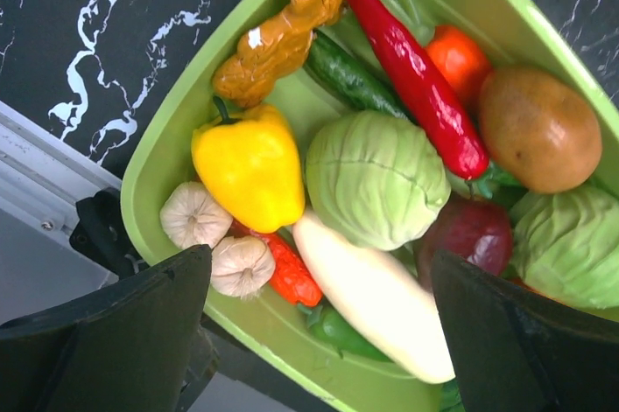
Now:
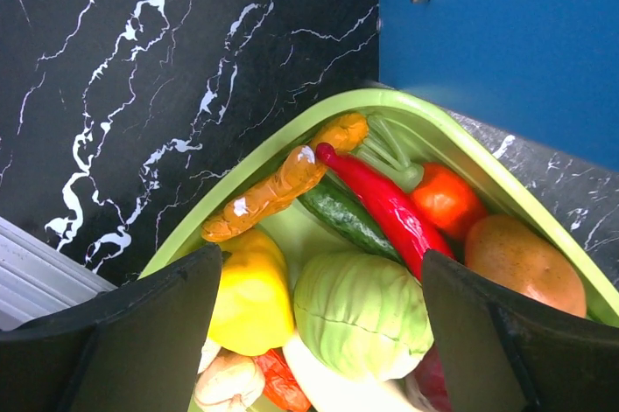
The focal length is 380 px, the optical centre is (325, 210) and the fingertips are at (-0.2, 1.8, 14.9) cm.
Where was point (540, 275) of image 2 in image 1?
[557, 104]
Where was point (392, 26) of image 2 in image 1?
out of view
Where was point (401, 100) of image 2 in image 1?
out of view
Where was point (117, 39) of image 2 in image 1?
out of view
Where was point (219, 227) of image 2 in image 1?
[232, 68]
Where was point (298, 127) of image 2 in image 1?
out of view
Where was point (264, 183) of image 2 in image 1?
[279, 13]
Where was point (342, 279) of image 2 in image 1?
[357, 124]
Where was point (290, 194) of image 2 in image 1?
[305, 25]
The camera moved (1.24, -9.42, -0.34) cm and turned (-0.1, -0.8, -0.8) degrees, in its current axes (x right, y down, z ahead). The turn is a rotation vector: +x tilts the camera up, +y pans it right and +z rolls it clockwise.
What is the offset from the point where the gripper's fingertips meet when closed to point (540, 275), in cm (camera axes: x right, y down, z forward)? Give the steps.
Match in image 1: (557, 104)
Lens distortion: small
With the camera's turn undone = (557, 104) rotated by (0.1, 0.8, 0.8) degrees = (566, 106)
Disparity in y = 106 - 275 = -169 px
Pixels from centre = 106 - 210 = -104 px
Depth = (focal length * move down - pixels from centre * move ahead) / disparity = (380 * (-9.42) - (-104) * (-0.34)) / (-169) = (-3579.6 - 35.36) / (-169) = -3614.96 / (-169) = 21.4 cm
Right of the camera ≈ 12.3 cm
Down from the camera ≈ 3.7 cm
Offset = (right, down, depth) - fingertips = (12.3, 3.7, 21.4) - (-0.2, 1.8, 14.9) = (12.5, 1.9, 6.5) cm
Between the fingers? no
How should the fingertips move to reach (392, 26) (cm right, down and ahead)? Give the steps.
Match in image 1: out of view, so can't triangulate
Depth ≈ 21.3 cm
Right of the camera = (x - centre x) * depth / focal length = (392 - 325) * 21.3 / 380 = 3.8 cm
Down from the camera = (y - centre y) * depth / focal length = (26 - 210) * 21.3 / 380 = -10.3 cm
Offset = (right, down, depth) - fingertips = (3.8, -10.3, 21.3) - (-0.2, 1.8, 14.9) = (4.0, -12.1, 6.4) cm
Between the fingers? no
